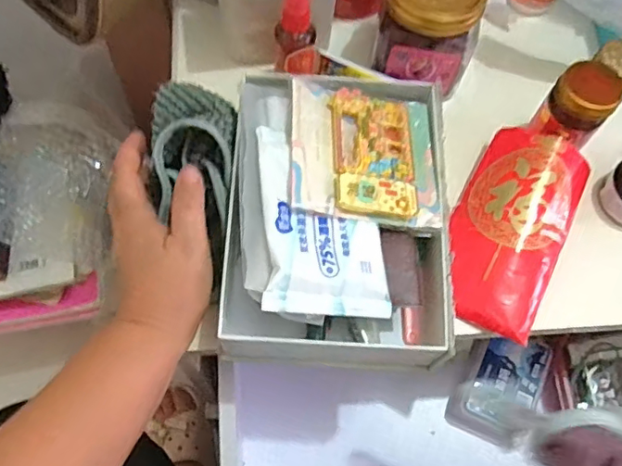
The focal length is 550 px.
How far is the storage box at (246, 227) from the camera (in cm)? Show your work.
Endpoints: (334, 76), (334, 364)
Actual size ≈ 19.2 cm
Apparent size = 364 - 76 = 288 px
Distance from the camera = focal length * actual size / apparent size = 550 * 19.2 / 288 = 36.7 cm
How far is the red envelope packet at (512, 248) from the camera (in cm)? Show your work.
Endpoints: (543, 132), (470, 324)
Actual size ≈ 14.6 cm
Apparent size = sqrt((543 - 470)^2 + (324 - 132)^2) = 205 px
Distance from the camera = focal length * actual size / apparent size = 550 * 14.6 / 205 = 39.2 cm
